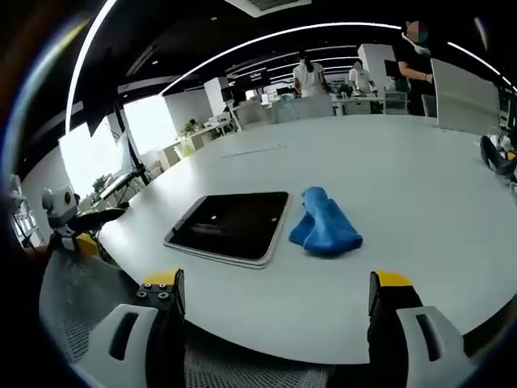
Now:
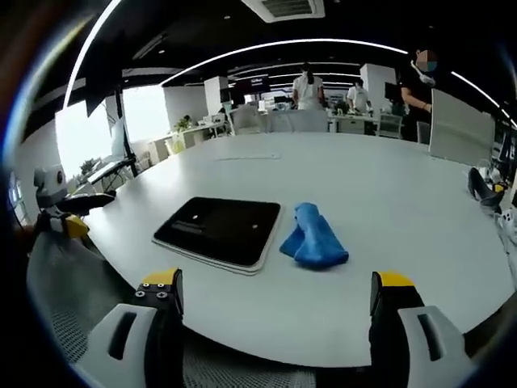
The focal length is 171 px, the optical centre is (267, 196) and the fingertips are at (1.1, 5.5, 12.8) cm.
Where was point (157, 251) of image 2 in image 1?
[169, 254]
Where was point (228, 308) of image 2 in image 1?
[237, 305]
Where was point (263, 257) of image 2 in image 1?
[272, 248]
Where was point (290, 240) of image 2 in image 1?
[299, 228]
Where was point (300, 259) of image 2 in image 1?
[310, 247]
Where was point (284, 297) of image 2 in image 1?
[295, 289]
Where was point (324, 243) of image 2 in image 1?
[334, 228]
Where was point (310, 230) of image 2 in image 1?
[318, 215]
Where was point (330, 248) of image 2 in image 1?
[342, 233]
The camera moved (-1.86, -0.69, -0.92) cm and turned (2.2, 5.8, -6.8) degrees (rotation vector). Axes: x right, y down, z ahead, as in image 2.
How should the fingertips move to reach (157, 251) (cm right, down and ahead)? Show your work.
Same point in image 1: (169, 254)
Lens distortion: too large to triangulate
Depth: about 24.6 cm
Right of the camera: about -19.8 cm
Down from the camera: about 9.9 cm
Offset = (right, down, depth) - fingertips = (-19.8, 9.9, 24.6) - (1.1, 5.5, 12.8) = (-20.9, 4.4, 11.8) cm
Is that point where the fingertips would close? no
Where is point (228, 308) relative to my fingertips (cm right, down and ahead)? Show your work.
Same point in image 1: (237, 305)
Lens distortion: significant, but it mostly cancels in the depth
Without the rotation = (237, 305) rotated by (-2.2, -5.8, 6.8) degrees = (204, 312)
Disparity in x = 204 - 228 = -24 px
Pixels from centre = 204 - 267 = -63 px
Depth = (focal length * move right - pixels from centre * move ahead) / disparity = (171 * (-1.86) - (-63) * (-0.92)) / (-24) = (-318.06 - 57.96) / (-24) = -376.02 / (-24) = 15.7 cm
Right of the camera: about -4.5 cm
Down from the camera: about 12.5 cm
Offset = (right, down, depth) - fingertips = (-4.5, 12.5, 15.7) - (1.1, 5.5, 12.8) = (-5.6, 7.0, 2.9) cm
Is that point where the fingertips would close? no
